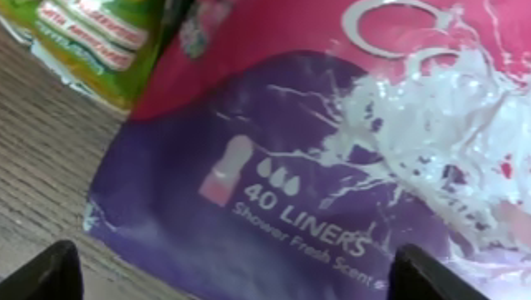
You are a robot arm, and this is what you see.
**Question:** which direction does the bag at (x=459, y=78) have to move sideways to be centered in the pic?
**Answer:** Left

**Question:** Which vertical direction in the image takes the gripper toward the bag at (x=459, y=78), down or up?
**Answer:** Up

